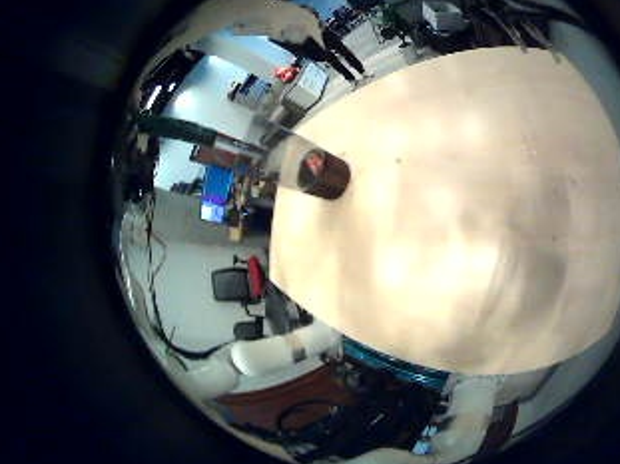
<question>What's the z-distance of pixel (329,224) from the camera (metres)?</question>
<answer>0.408 metres</answer>
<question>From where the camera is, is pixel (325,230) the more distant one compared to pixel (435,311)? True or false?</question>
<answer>true</answer>
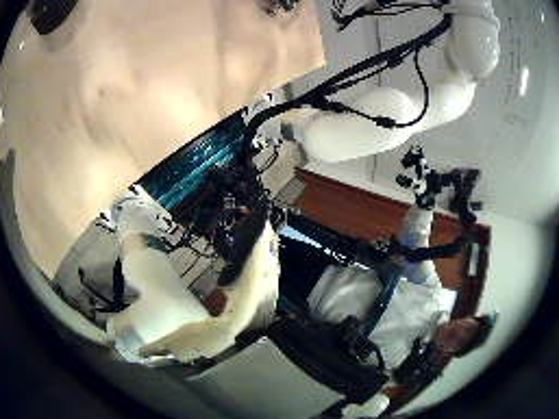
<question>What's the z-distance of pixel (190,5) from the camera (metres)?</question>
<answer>0.125 metres</answer>
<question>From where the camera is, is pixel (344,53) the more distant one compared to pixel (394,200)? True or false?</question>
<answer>false</answer>
